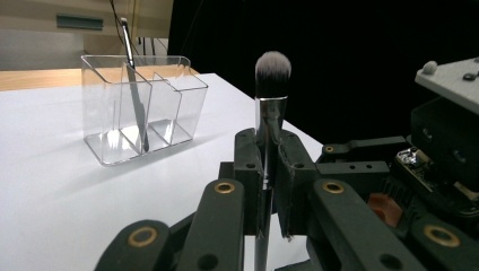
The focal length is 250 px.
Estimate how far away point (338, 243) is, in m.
0.056
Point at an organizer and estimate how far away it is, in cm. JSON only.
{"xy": [144, 99], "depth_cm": 24.8}
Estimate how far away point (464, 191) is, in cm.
12.8
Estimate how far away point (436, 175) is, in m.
0.139
